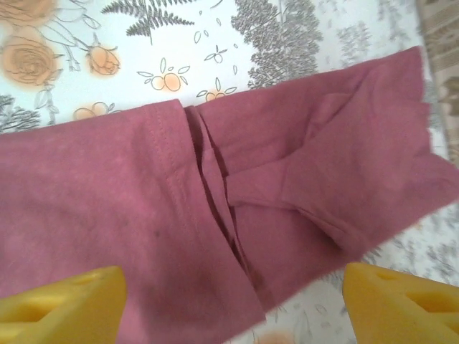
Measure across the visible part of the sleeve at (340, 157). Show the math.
Real span ≈ 12.3 cm
Edges: (315, 113), (388, 238)
Apparent span = √((388 − 315)² + (238 − 113)²) = 145 px
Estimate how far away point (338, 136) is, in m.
0.22
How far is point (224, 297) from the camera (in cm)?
16.5
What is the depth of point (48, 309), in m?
0.07
